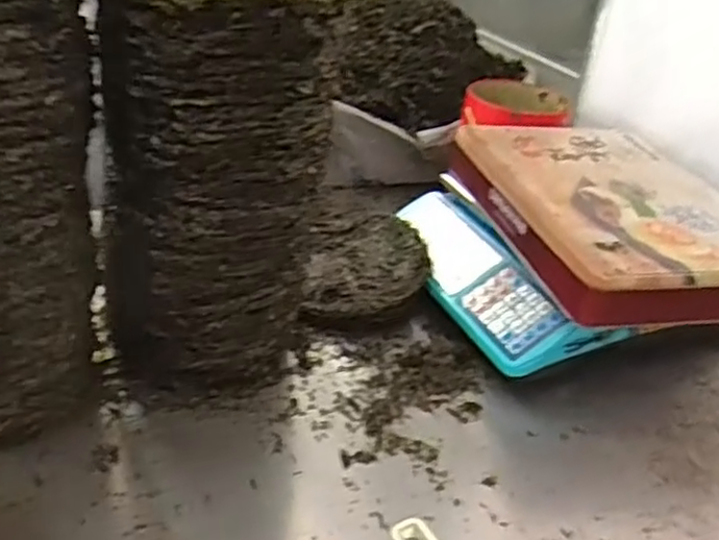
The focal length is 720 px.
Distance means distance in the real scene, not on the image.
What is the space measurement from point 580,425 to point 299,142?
41.5cm

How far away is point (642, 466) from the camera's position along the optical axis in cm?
71.1

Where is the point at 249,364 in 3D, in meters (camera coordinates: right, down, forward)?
(-0.112, 0.096, 0.736)

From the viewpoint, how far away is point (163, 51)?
1.751 feet

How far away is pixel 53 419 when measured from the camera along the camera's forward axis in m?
0.649

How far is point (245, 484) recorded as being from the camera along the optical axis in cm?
62.6

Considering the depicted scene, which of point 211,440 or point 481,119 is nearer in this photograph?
point 211,440

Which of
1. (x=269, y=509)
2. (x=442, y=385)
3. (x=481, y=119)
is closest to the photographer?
(x=269, y=509)

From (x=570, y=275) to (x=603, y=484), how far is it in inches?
7.93

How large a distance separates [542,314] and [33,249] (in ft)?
1.694

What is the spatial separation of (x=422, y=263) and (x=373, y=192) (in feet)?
1.168

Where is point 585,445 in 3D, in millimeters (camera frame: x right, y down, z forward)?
(229, 178, 733)

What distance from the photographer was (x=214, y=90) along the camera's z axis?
0.549 meters

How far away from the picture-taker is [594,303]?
70.2cm

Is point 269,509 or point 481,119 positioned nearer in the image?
point 269,509

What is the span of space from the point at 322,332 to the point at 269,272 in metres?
0.185

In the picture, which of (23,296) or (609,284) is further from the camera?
(609,284)

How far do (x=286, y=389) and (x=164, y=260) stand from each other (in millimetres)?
196

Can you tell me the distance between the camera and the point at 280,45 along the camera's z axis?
555 millimetres

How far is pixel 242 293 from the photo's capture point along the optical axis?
0.669 metres

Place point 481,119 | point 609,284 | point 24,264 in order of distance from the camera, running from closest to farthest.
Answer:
1. point 24,264
2. point 609,284
3. point 481,119

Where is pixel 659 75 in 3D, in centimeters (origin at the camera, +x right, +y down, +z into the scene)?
(50.3, -32.6, 121.2)

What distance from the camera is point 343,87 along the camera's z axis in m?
1.225
